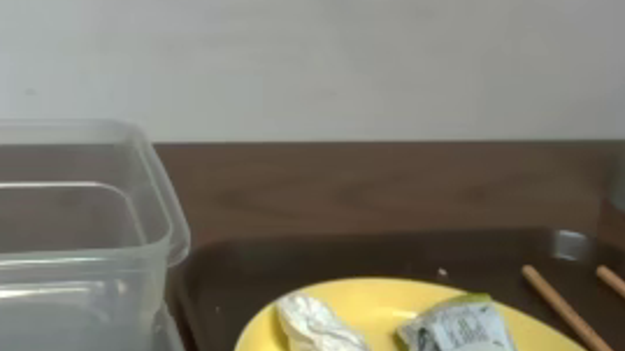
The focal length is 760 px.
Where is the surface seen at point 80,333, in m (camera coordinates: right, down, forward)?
(-0.089, 0.060, 0.276)

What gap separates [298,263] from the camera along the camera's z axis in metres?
0.464

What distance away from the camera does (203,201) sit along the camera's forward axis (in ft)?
1.751

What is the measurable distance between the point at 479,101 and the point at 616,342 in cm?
30.2

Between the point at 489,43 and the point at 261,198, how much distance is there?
255 millimetres

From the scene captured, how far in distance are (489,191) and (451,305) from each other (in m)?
0.233

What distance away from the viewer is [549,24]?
0.697 meters

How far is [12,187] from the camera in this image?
0.359 metres

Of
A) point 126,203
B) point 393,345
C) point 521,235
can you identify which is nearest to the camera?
point 126,203

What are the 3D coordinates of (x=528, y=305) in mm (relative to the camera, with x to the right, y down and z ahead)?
(123, 77, 467)

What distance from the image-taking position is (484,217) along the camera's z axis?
579mm

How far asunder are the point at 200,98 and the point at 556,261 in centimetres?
28.4

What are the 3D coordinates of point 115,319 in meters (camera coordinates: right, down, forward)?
(-0.076, 0.055, 0.280)

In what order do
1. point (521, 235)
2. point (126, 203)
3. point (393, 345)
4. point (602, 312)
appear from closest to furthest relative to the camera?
1. point (126, 203)
2. point (393, 345)
3. point (602, 312)
4. point (521, 235)

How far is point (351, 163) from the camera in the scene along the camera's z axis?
2.066 ft

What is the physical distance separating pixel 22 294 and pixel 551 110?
1.901 ft

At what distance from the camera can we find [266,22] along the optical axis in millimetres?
604

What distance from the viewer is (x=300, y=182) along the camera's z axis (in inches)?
23.12

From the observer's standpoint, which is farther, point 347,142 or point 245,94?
point 347,142

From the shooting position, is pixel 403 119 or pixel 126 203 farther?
pixel 403 119

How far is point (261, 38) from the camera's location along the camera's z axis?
608mm

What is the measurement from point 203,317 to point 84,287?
146mm

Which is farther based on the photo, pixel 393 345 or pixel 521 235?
pixel 521 235
